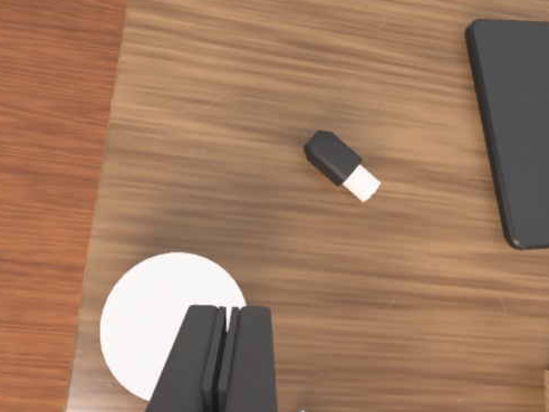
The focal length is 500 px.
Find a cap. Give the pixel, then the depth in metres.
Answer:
[157,314], 0.206 metres

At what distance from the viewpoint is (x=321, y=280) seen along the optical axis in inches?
10.03

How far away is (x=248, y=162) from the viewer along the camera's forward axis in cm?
26.0

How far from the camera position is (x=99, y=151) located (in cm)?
105.1

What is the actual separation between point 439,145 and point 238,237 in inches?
5.03

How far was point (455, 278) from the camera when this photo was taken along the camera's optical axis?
0.270 m

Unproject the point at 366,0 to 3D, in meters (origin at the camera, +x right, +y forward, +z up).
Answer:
(0.055, 0.297, 0.123)

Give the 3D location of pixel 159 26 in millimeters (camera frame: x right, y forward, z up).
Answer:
(-62, 265, 97)

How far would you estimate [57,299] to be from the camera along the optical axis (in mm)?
974

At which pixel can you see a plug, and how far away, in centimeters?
(339,164), 25.4 centimeters

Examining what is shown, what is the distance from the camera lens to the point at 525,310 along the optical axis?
275mm

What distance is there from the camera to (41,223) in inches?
39.25

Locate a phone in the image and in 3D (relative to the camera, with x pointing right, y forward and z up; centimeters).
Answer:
(537, 135), at (15.3, 29.1, 4.1)

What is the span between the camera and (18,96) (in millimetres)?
1039
